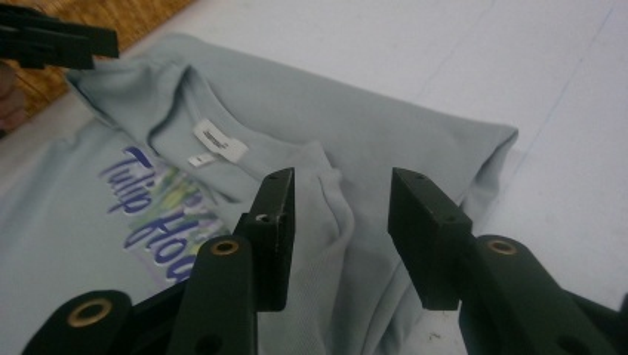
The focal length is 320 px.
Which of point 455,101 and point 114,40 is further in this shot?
point 114,40

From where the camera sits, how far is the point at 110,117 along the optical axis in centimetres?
28.3

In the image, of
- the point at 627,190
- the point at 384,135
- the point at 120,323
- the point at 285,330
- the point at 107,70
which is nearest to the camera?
the point at 120,323

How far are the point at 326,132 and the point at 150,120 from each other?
0.152 m

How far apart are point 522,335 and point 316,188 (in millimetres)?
123

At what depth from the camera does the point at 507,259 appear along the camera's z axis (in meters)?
0.064

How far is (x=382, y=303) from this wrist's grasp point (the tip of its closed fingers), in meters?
0.043

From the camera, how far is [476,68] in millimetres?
207

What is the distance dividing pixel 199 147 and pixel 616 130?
23.7 centimetres

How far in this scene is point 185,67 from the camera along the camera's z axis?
0.259 meters

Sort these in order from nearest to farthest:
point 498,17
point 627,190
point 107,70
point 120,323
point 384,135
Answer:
point 120,323
point 627,190
point 384,135
point 498,17
point 107,70

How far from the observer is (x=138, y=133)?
25.7 cm

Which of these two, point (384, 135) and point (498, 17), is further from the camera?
point (498, 17)

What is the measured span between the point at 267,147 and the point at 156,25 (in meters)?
0.346

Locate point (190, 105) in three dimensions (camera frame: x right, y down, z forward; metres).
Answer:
(-0.096, -0.055, 0.250)

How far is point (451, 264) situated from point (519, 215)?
9.0 cm

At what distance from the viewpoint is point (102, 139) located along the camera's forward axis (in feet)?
0.932

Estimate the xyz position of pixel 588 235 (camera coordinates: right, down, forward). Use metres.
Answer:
(0.111, 0.024, 0.129)

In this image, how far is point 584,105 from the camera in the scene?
6.55 inches

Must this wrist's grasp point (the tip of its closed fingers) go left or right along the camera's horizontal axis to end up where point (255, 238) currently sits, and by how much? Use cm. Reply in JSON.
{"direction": "left", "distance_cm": 2.2}

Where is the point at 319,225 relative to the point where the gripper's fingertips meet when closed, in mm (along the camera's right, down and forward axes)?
(-6, 16, 37)

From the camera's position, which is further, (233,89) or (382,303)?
(233,89)

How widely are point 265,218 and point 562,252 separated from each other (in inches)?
4.88

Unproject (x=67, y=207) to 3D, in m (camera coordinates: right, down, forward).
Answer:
(-0.186, 0.024, 0.241)

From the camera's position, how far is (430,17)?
25.8cm

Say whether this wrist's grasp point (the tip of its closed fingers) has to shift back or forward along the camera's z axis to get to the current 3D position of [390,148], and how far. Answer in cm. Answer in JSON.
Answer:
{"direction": "forward", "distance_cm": 6.6}

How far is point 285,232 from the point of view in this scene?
3.19 inches
